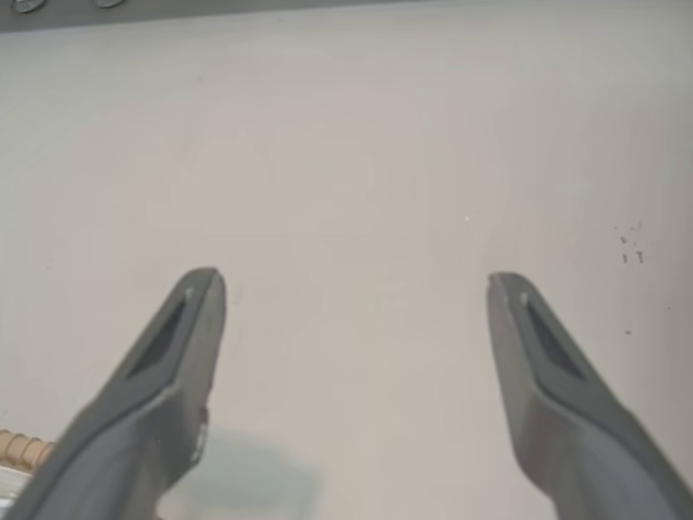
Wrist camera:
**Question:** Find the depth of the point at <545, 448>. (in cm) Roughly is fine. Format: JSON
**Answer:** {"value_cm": 9}

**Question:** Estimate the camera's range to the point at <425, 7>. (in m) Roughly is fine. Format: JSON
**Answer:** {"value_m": 0.55}

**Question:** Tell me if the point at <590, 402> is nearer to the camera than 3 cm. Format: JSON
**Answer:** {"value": false}

